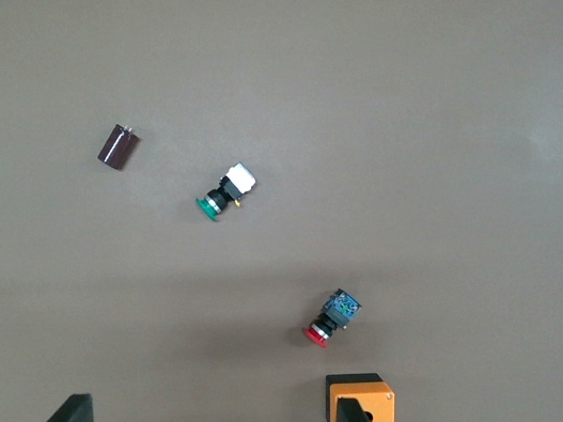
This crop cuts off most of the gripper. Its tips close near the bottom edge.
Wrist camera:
The vertical component of the small dark button-like block at 122,141's offset from the gripper axis, in the wrist image, is 0.16 m up.
The fingertips would draw level with the small dark button-like block at 122,141 after a forward move of 0.38 m.
Compared with the fingertips, the small dark button-like block at 122,141 sits off to the side by 0.14 m left.
